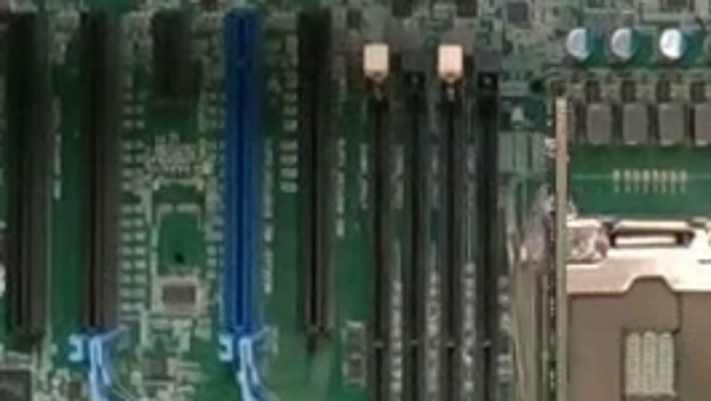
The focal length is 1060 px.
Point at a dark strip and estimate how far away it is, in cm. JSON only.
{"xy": [20, 44], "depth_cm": 29.8}
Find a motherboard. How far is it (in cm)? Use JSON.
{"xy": [276, 196], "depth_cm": 30.5}
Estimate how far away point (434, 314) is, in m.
0.30
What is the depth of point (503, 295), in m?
0.30
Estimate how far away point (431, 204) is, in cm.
30.5
